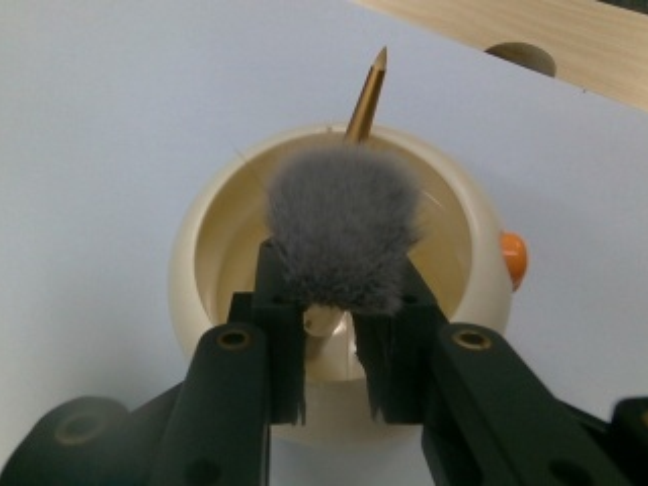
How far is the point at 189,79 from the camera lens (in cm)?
30.3

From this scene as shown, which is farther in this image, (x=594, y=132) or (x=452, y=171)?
(x=594, y=132)

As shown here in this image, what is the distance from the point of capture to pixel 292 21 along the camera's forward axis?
0.319m

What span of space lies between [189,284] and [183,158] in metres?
0.168

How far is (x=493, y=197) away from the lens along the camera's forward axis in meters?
0.240

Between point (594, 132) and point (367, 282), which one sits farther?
point (594, 132)

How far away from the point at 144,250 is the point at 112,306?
0.036 meters

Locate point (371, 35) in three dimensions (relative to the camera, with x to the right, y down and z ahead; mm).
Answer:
(32, -143, 305)

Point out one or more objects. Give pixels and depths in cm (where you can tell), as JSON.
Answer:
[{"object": "makeup brush", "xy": [345, 237], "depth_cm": 7.6}, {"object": "thin gold-tipped stick", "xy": [369, 98]}]

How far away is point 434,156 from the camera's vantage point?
13.7 cm

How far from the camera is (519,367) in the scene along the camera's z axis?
6.6cm

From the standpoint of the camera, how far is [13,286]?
0.789 ft

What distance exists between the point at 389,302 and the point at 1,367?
9.40 inches

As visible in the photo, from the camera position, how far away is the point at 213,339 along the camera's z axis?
0.070m

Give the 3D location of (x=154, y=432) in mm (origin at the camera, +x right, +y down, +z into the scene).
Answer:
(-23, 26, 58)

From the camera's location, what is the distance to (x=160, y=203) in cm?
25.7

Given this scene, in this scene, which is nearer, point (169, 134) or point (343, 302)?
point (343, 302)

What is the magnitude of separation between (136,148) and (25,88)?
5.01 inches
